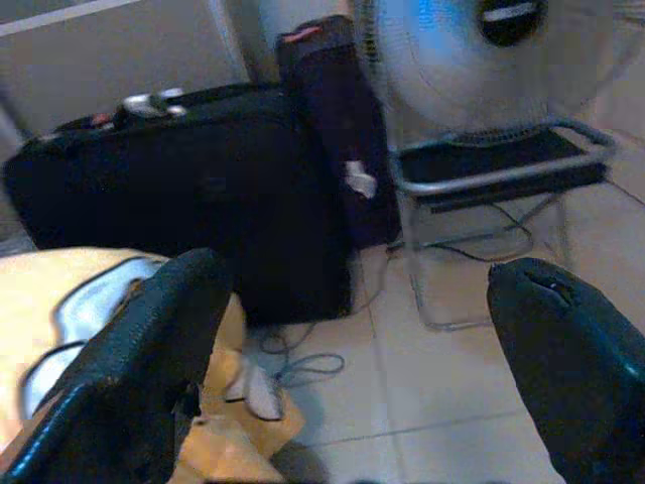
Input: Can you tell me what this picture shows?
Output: A blurry view between two dark gripper fingers shows dark luggage, a fan on a metal-framed chair or stand, and some yellowish material on a tiled floor.
Input: Depth estimate for the spot at column 15, row 334, please. Use cm.
Output: 38.0
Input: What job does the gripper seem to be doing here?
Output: Unclear, its fingers are open and empty
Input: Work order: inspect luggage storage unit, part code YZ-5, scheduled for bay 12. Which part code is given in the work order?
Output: The part code given is YZ-5.
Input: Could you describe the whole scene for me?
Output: Two dark gripper fingers frame a dim, blurry room with a pale tiled floor. Dark suitcase-like bags stand at the back, next to a fan resting on a metal-framed seat or stand. Yellowish material with a pale blue and white patterned area lies at the left, and thin cables run along the floor.
